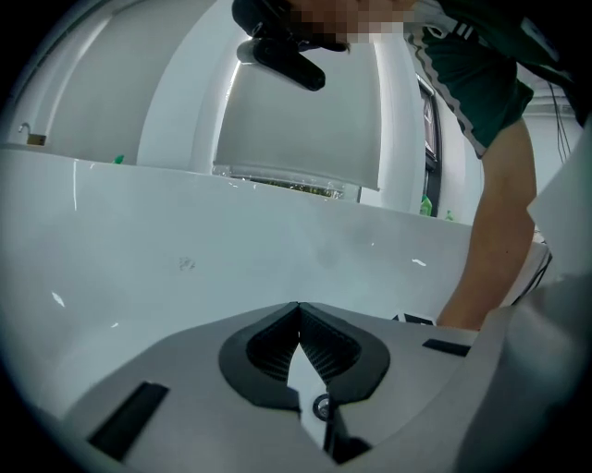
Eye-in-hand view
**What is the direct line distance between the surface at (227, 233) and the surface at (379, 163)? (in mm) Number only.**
743

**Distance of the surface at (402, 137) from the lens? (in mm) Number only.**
468

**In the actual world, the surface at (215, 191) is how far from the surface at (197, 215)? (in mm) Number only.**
64

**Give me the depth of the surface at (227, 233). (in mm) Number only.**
277

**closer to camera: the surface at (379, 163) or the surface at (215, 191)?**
surface at (215, 191)

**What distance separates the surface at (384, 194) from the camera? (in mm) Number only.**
612

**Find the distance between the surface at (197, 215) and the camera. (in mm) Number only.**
261

